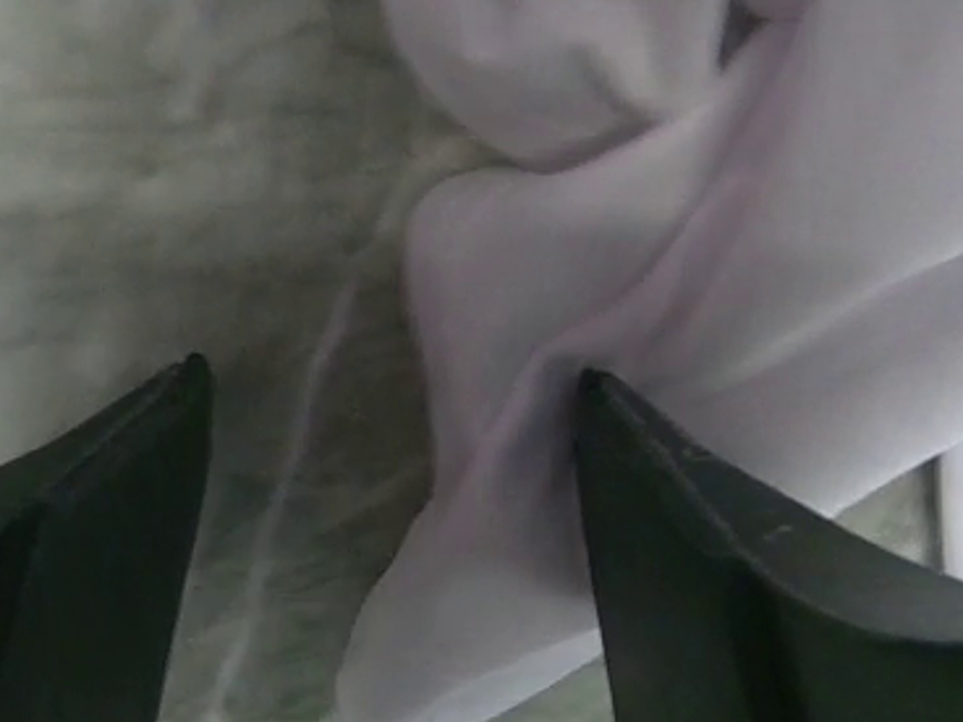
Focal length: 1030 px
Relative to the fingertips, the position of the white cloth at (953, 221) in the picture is higher.
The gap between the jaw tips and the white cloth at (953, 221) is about 7.7 centimetres.
